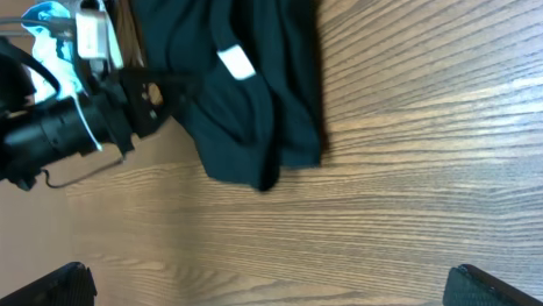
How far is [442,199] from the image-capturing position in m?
0.30

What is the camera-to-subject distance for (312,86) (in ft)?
1.18

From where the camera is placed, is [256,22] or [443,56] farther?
[256,22]

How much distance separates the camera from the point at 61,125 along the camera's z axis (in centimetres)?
34.4

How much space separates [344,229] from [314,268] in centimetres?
6.3

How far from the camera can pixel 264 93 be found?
367 millimetres

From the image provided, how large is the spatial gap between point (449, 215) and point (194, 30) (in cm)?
29.1

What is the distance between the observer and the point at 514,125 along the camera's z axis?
260 mm

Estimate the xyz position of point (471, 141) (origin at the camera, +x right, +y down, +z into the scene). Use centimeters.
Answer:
(14.9, -0.9, 28.1)

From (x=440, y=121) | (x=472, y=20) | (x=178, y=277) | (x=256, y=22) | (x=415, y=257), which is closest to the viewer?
(x=472, y=20)

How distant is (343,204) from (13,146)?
1.014 feet

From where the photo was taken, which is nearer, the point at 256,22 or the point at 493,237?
the point at 493,237

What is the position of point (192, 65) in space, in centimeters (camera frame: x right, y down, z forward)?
(-8.5, -9.4, 40.2)

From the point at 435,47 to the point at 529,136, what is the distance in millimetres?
93

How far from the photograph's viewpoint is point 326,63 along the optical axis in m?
0.36

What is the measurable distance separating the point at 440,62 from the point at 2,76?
366 millimetres

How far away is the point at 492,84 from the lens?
0.27 meters

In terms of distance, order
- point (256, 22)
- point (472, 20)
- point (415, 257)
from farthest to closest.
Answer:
point (256, 22) > point (415, 257) > point (472, 20)

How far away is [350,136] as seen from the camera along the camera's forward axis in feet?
1.16

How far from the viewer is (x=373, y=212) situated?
1.130ft

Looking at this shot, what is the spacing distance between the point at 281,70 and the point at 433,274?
0.22 m

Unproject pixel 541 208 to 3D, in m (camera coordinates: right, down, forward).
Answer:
(0.182, 0.038, 0.255)

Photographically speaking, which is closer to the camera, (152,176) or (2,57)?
(2,57)
